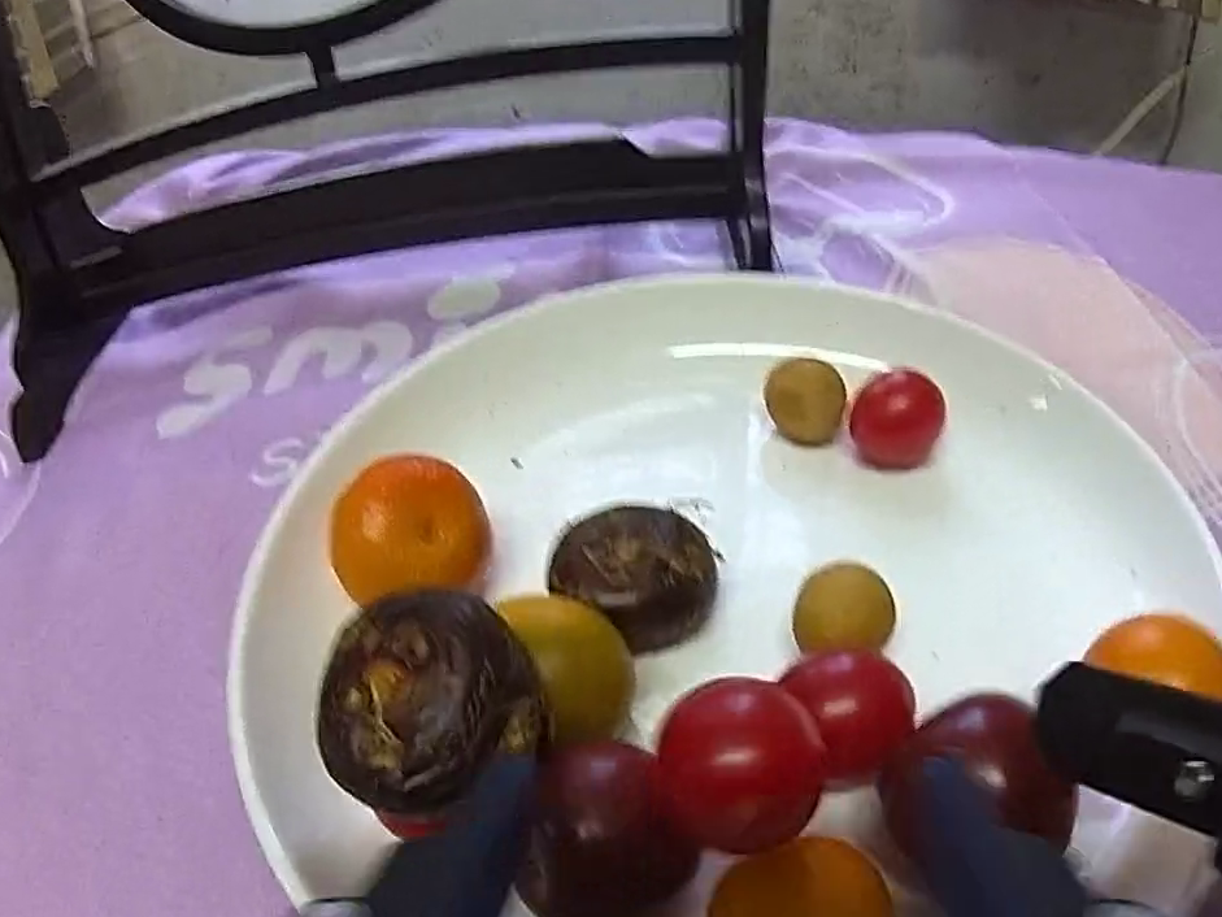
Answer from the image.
[request] Which is nearest the camera out of the purple cloth at x=39, y=596 and the red tomato at x=739, y=748?
[reply] The red tomato
[request] How wide does the hand have to open to take the red tomato at x=739, y=748?
[reply] 26 millimetres
[request] The round white ceramic plate at x=1043, y=526 is how far from the camera?
[reply] 229 millimetres
[request] What's the z-distance of the orange at x=408, y=520 from the camera?
[reply] 185 millimetres
